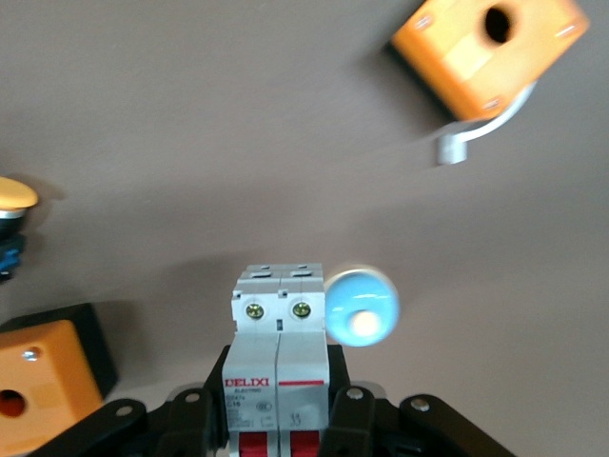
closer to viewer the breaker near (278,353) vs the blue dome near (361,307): The breaker
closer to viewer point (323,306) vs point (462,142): Point (323,306)
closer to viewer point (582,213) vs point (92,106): Point (92,106)
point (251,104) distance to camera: 26.8 centimeters
